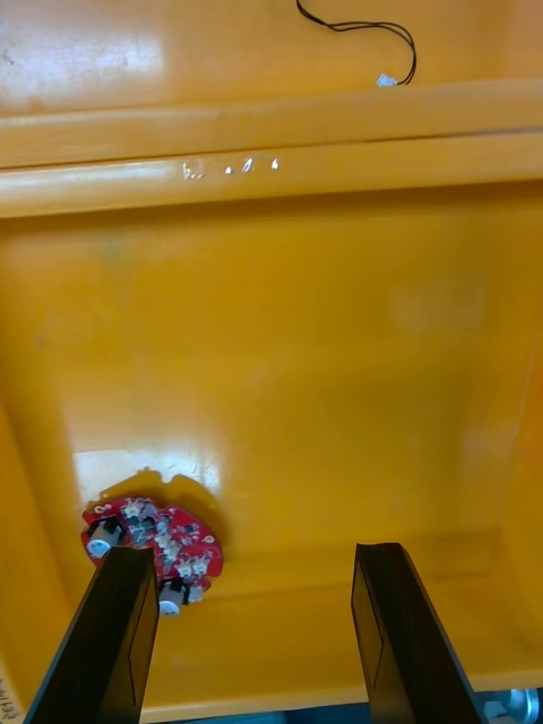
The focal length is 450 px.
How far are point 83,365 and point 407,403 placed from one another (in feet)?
0.604

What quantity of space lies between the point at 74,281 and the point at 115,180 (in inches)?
3.63

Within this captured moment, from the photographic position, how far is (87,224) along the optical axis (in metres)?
0.211

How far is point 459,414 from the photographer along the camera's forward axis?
26.3 cm

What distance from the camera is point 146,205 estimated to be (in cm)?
14.9

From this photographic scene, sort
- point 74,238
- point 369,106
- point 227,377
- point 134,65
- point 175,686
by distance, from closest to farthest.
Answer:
point 369,106 < point 134,65 < point 74,238 < point 227,377 < point 175,686

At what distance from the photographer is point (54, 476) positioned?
0.885ft

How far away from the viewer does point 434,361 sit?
0.815 feet

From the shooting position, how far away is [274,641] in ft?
0.943

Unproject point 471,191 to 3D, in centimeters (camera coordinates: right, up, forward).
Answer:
(10.1, 7.7, 21.2)

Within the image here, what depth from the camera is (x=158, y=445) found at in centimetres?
26.3

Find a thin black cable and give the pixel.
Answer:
(375, 24)

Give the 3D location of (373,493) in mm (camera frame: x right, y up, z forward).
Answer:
(73, -92, 284)

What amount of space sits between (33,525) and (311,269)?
22.8 cm

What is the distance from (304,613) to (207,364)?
0.192 m

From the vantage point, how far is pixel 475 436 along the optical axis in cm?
27.0

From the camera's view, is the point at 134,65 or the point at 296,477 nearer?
the point at 134,65

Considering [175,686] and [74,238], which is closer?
[74,238]
